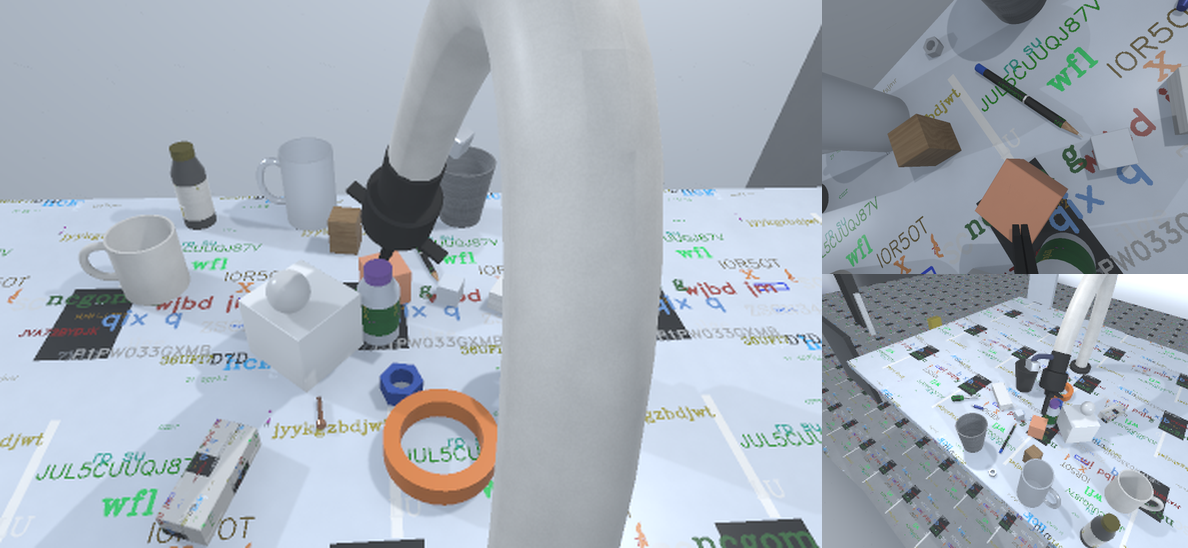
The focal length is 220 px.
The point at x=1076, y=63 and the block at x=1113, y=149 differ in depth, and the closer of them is the block at x=1113, y=149.
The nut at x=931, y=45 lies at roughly 25.9 centimeters from the camera.
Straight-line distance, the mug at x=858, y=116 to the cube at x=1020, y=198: 16.8 centimeters.
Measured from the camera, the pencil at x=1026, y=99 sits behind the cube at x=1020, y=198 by 4.8 centimeters.
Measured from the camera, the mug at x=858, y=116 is 20.5 centimeters away.
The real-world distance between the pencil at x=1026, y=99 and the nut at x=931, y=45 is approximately 14.0 centimeters.
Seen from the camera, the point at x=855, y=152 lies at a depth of 29.2 centimeters.
